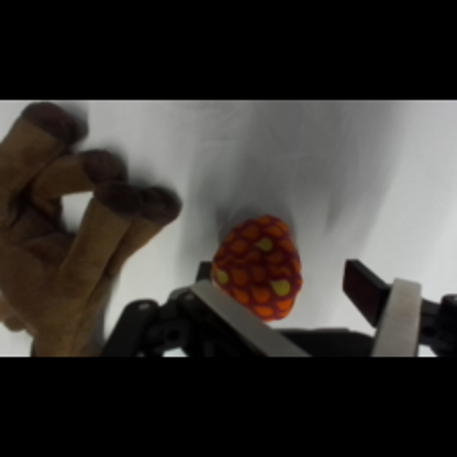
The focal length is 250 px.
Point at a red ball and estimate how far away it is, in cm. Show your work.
Location: (258, 268)
Opposite edges: (228, 236), (299, 291)
Apparent span = sqrt((299 - 228)^2 + (291 - 236)^2) = 90 px
Real span: about 6.0 cm
Depth = focal length * real span / apparent span = 250 * 6.0 / 90 = 16.7 cm
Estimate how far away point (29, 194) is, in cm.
16.4
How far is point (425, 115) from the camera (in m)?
0.183
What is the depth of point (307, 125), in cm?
18.0
